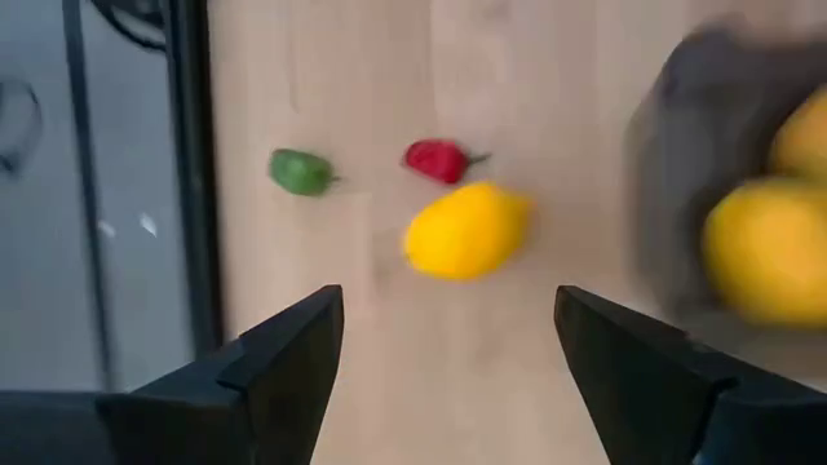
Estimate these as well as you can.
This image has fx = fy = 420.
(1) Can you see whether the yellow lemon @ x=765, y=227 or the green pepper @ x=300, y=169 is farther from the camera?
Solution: The green pepper
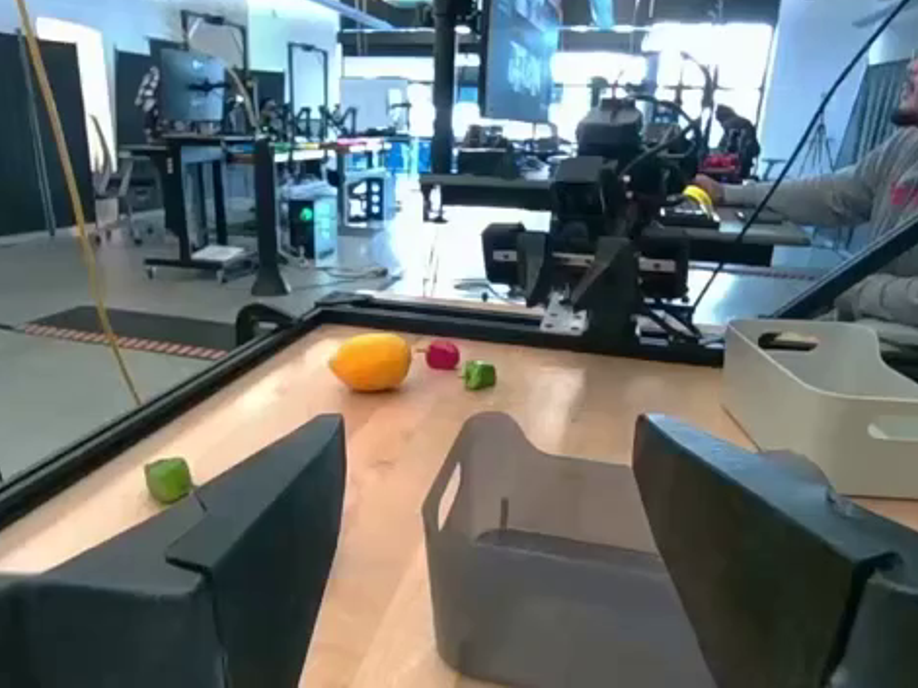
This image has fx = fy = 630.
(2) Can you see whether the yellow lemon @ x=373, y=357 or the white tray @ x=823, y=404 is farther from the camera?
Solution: The yellow lemon
